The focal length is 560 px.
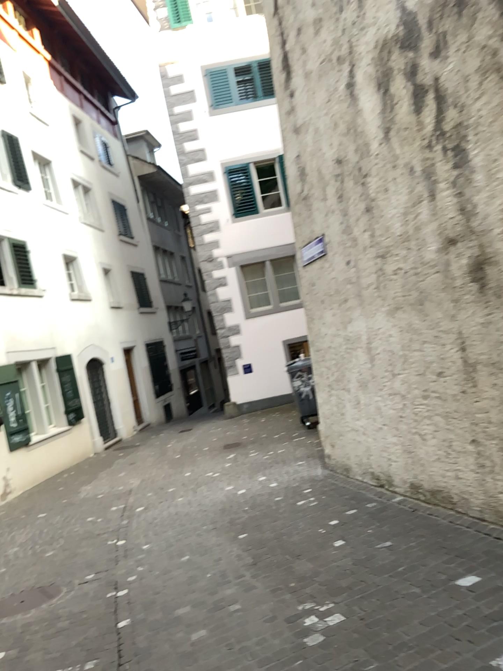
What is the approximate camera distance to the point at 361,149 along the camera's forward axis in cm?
469

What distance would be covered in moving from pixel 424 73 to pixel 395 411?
2657 mm

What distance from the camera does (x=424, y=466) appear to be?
14.6ft

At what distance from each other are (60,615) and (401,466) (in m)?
2.97

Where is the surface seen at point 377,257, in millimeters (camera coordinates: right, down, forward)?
(1057, -594, 4684)

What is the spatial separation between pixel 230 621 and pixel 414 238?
9.26ft

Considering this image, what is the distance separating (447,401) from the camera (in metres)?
3.98

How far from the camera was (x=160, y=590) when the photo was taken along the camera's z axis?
4262 millimetres

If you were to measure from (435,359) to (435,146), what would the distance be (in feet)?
4.81

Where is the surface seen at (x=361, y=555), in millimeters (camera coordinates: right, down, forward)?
(756, 1545, 3824)

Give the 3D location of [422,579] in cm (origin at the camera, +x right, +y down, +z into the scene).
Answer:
(98, 143, 320)

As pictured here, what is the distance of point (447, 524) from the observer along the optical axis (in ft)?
13.0

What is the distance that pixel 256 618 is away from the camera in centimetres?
331

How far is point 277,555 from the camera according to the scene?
4.30m

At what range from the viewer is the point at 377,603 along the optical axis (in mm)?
3066

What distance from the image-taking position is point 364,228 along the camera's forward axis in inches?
191

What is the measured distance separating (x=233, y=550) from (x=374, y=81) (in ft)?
12.9
